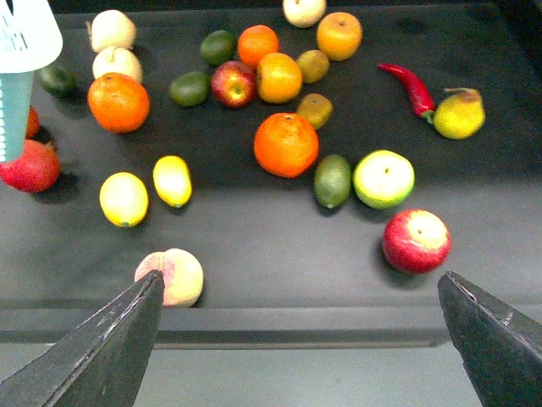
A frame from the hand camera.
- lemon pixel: (124, 198)
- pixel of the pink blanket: no pink blanket in view
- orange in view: yes
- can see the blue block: no
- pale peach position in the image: (170, 276)
